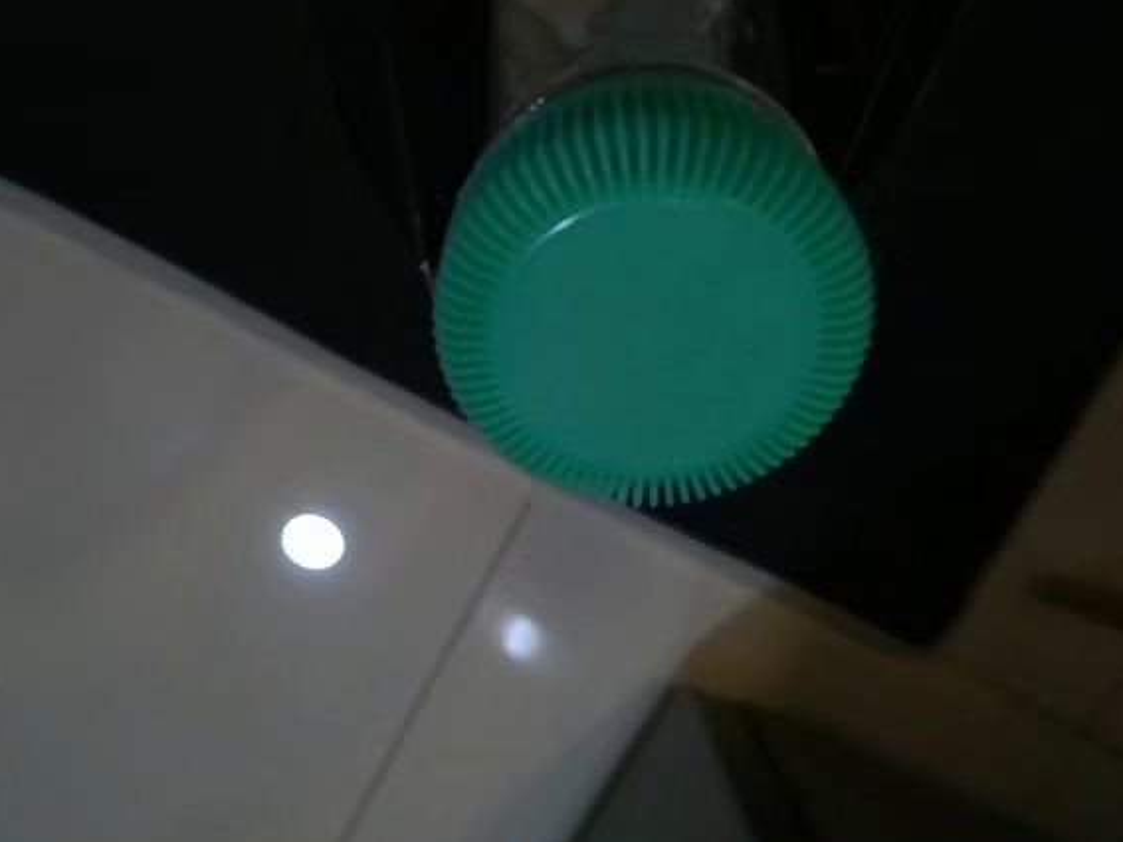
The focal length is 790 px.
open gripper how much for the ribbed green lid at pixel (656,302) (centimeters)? 3.7
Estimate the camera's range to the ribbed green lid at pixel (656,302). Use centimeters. 6.4
